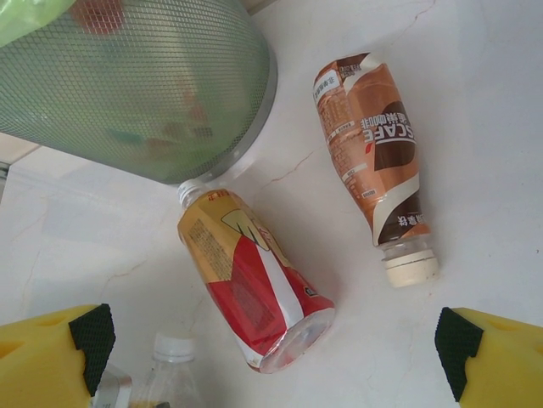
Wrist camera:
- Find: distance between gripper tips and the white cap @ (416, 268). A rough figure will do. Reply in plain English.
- Something like 0.14 m.
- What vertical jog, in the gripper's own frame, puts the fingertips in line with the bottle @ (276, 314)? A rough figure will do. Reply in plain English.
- Move the gripper 0.08 m down.
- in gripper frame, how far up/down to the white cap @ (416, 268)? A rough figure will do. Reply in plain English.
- You'd move 0.05 m down.
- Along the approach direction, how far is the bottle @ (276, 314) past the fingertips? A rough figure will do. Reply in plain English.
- 0.08 m.
